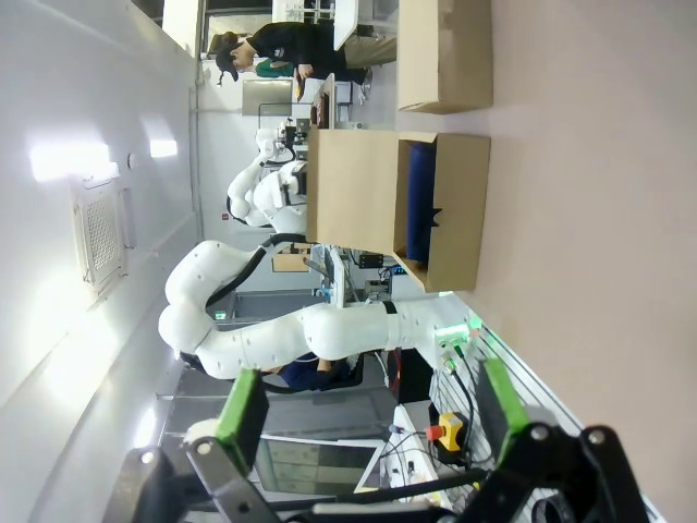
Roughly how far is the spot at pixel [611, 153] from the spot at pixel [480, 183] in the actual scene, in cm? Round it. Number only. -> 25
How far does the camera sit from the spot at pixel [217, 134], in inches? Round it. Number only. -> 190
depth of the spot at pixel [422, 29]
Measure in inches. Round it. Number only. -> 20
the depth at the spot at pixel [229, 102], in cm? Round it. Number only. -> 473
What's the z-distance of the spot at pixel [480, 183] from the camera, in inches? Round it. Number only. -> 21
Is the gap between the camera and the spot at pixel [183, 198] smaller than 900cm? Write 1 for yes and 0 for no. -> 1
